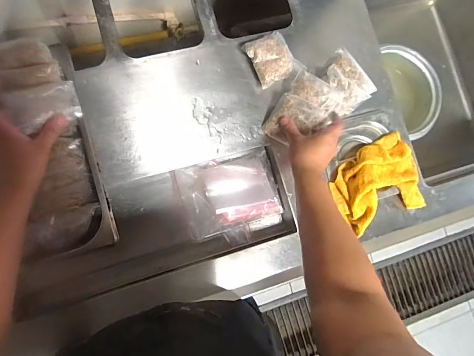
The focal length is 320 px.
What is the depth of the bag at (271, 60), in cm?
58.6
